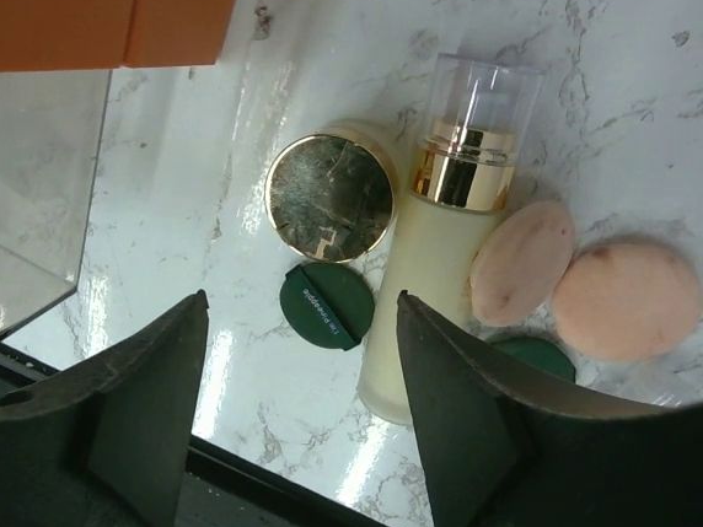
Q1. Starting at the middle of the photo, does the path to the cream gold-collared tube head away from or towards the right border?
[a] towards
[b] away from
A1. a

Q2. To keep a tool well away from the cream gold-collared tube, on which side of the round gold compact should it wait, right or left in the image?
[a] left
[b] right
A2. a

